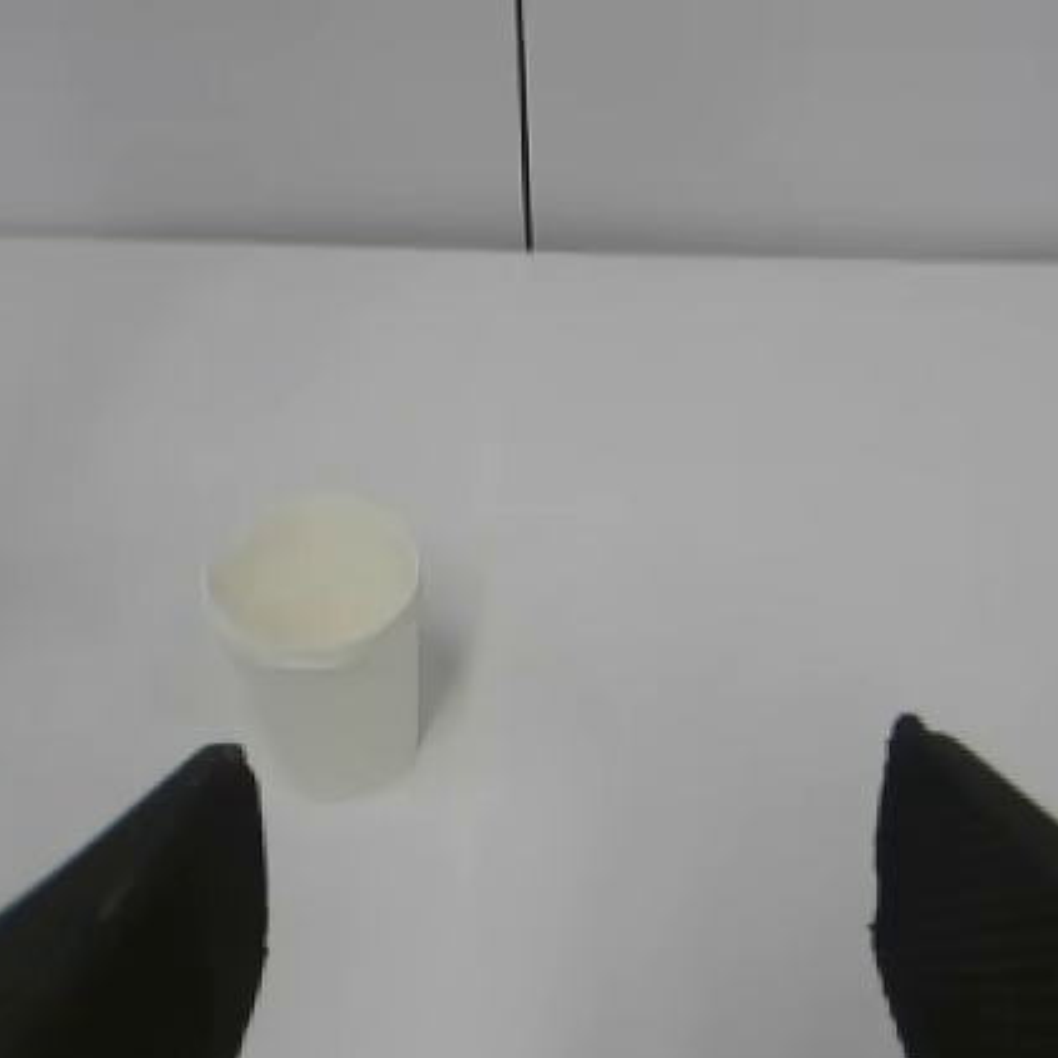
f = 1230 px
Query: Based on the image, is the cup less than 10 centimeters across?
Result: yep
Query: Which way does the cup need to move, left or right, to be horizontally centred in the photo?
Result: right
